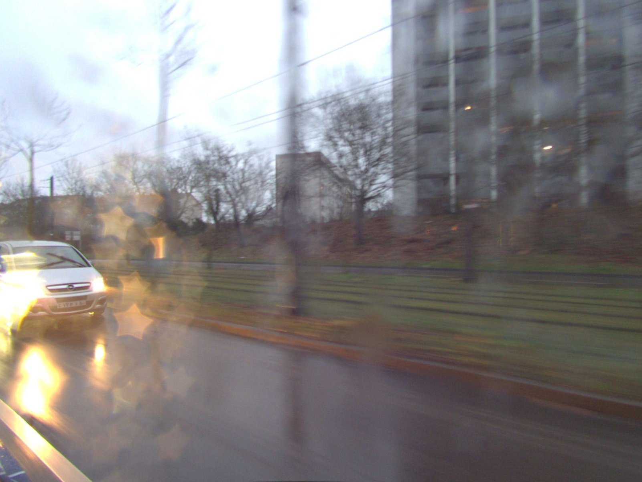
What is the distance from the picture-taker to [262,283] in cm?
1441

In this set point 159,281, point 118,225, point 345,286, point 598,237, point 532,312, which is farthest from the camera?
point 118,225

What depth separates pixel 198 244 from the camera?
4390 centimetres

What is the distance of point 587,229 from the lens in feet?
76.4

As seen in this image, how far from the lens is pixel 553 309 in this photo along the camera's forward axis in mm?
8336

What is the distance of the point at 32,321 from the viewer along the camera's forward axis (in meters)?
7.69

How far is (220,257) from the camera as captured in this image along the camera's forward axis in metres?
38.0

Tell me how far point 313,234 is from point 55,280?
28.1m

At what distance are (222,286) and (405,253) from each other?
16.8 m

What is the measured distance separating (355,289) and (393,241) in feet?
57.9

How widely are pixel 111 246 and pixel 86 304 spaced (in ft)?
172

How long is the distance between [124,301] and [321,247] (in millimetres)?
23833

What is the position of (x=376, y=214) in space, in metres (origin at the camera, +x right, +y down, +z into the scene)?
(4.83, -2.28, 35.17)

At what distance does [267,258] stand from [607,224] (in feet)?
76.4

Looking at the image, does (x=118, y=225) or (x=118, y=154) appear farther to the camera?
(x=118, y=225)

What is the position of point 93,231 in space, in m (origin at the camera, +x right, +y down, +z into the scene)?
(-42.44, -1.72, 72.74)

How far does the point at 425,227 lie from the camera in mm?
29810

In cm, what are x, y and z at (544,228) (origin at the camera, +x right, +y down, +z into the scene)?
(1271, -68, 2348)

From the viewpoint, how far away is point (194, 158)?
24262 millimetres

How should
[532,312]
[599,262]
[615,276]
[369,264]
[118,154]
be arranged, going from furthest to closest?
[118,154]
[369,264]
[599,262]
[615,276]
[532,312]

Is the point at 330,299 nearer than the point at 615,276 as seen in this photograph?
Yes

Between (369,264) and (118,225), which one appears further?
(118,225)

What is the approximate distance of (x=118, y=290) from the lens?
38.3 ft
